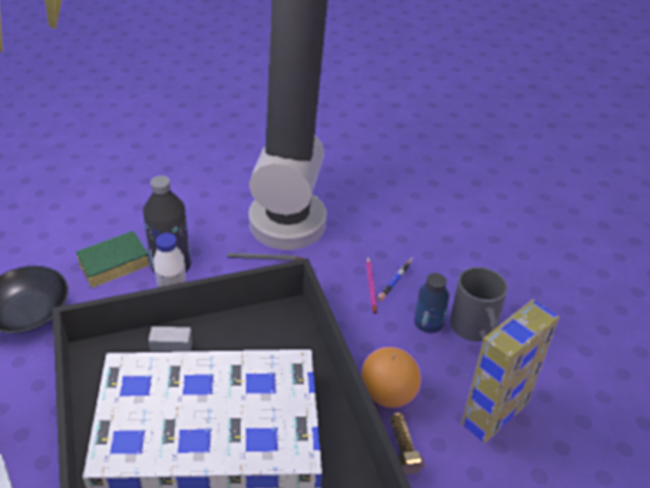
<question>How far away does the spot at pixel [368, 59] sit from the point where this was shot, in inches? Number only.</question>
<answer>70.2</answer>
<question>How far away does the mug seen at [474, 312] sit from the point where this was shot, in inches? Number only.</question>
<answer>43.1</answer>
<question>How far away does the spot at pixel [60, 309] sit from the point where this was shot, in inches? Number only.</question>
<answer>41.0</answer>
<question>How far away does the box seen at [508, 369] sit from the point where this was shot, in inches? Number only.</question>
<answer>35.6</answer>
<question>How far away does the spot at pixel [121, 434] sit from the point where this was shot, in inches? Number only.</question>
<answer>36.2</answer>
